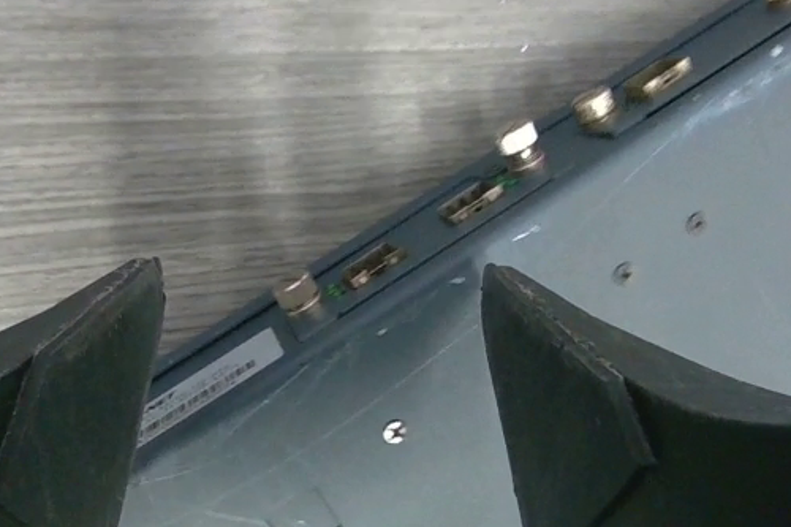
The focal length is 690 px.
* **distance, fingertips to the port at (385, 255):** 2.6 cm
